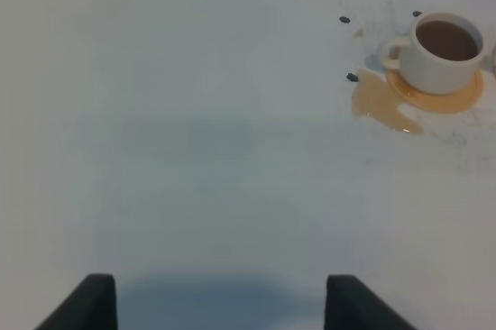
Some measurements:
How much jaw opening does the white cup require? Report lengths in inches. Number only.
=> 2.0
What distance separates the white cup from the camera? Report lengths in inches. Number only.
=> 14.7
